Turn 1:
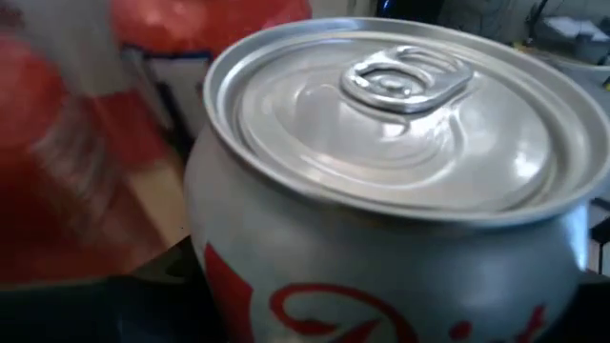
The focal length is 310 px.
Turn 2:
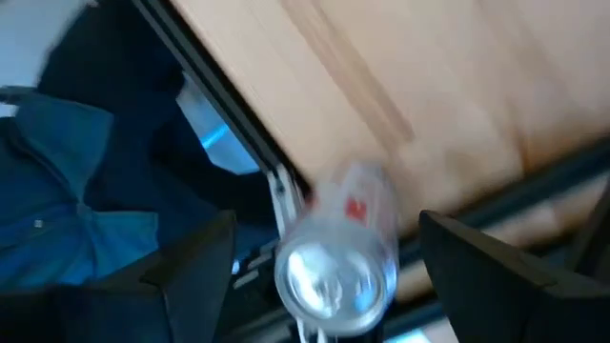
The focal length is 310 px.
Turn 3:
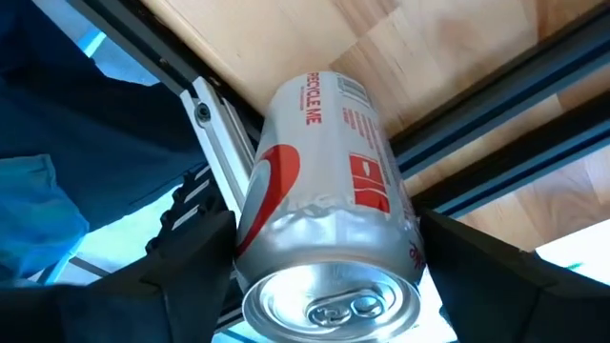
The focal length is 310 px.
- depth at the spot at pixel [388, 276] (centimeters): 8.3
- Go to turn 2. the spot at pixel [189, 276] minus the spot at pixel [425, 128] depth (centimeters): -17.2
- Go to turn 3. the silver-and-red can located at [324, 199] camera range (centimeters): 8.5
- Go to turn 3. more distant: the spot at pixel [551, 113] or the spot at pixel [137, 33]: spot at pixel [551, 113]
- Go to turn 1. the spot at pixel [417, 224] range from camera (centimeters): 5.7
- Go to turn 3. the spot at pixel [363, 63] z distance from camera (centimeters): 17.1
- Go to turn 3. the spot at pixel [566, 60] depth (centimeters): 15.2
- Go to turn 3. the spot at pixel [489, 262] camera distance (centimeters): 7.5
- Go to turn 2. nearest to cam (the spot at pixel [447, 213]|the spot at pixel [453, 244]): spot at pixel [453, 244]
